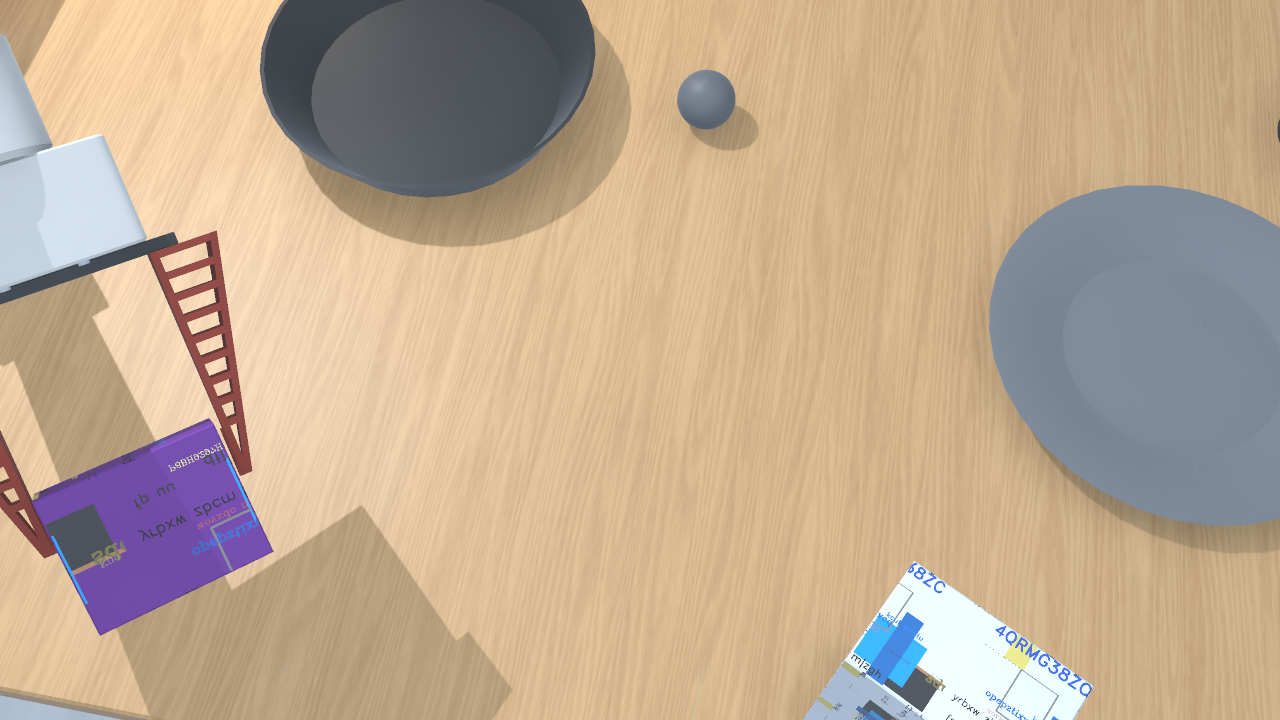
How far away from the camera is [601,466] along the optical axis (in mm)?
768

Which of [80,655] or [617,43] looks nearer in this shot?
[80,655]

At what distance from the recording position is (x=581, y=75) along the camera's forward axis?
86.9cm

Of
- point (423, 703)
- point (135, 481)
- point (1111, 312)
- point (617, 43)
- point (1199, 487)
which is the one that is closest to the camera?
point (135, 481)

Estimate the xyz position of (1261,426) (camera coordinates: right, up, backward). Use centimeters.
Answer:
(40.5, -4.3, -78.3)

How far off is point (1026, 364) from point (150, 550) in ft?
1.777

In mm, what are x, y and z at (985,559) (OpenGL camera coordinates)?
(214, -123, -743)

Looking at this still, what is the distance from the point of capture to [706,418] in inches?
30.88

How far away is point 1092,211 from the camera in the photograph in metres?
0.843

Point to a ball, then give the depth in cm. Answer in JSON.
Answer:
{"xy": [706, 99], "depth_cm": 85.6}

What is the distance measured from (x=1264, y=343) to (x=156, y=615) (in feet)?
2.414

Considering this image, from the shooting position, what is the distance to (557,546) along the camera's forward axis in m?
0.743

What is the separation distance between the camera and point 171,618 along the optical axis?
2.361ft

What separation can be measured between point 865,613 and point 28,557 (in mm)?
512

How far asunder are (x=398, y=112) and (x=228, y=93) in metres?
0.131

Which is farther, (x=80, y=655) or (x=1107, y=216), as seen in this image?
(x=1107, y=216)

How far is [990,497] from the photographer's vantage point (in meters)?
0.762

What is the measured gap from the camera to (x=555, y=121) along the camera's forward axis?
0.877 metres
